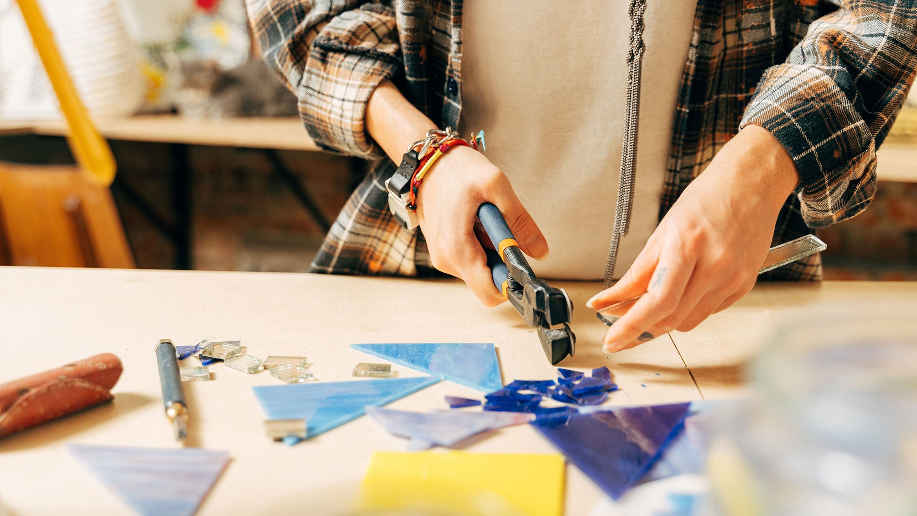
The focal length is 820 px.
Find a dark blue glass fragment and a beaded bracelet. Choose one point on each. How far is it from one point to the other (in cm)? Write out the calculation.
Dark blue glass fragment: pixel (613, 442), depth ≈ 47.1 cm
Beaded bracelet: pixel (429, 165), depth ≈ 64.1 cm
Gap in the image plane ≈ 21.0 cm
Depth gap = 64.1 − 47.1 = 17.0 cm
Straight-line distance = √(gap in the image plane² + depth gap²) = √(21.0² + 17.0²) = 27.0 cm
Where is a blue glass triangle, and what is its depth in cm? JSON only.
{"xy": [333, 400], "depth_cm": 51.3}
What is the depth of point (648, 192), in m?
0.750
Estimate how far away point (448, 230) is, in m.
0.613
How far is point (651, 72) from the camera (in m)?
0.712
